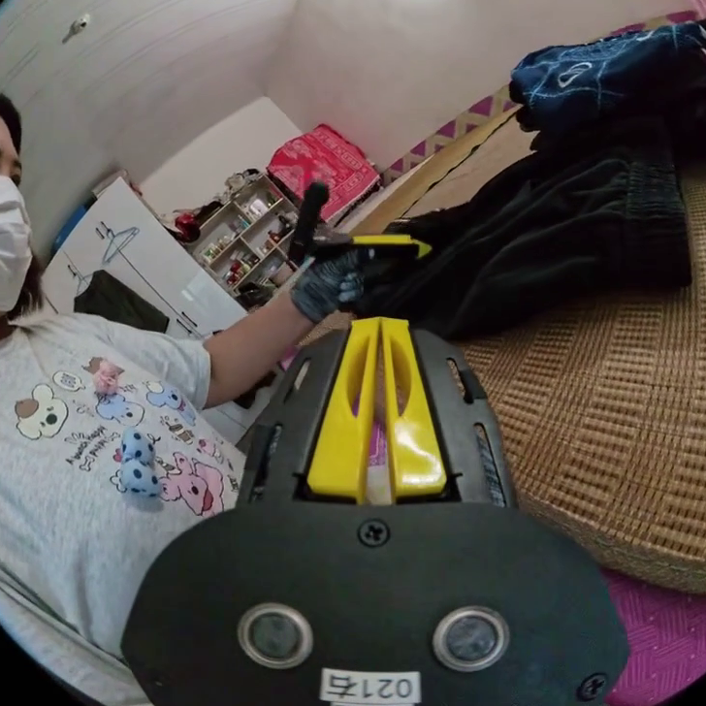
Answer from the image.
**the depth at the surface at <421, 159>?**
203.2 centimetres

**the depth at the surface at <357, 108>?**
196.0 centimetres

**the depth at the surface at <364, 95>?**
178.8 centimetres

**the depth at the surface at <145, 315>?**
200.8 centimetres

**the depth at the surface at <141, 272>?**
192.8 centimetres

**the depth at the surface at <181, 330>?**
218.7 centimetres

